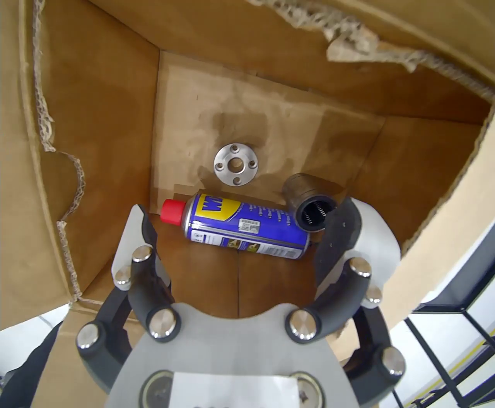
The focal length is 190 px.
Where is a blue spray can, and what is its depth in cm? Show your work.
Pixel: (247, 228)
Endpoints: (161, 210), (309, 238)
Apparent size = sqrt((309 - 161)**2 + (238 - 210)**2) = 151 px
True size ~ 19.2 cm
Depth = focal length * true size / apparent size = 190 * 19.2 / 151 = 24.2 cm
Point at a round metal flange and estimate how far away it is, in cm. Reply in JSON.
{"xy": [233, 165], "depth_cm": 24.3}
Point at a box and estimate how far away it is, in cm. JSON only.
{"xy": [96, 135], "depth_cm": 13.8}
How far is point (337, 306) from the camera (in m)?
0.062
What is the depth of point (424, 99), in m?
0.127
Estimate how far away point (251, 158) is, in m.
0.232
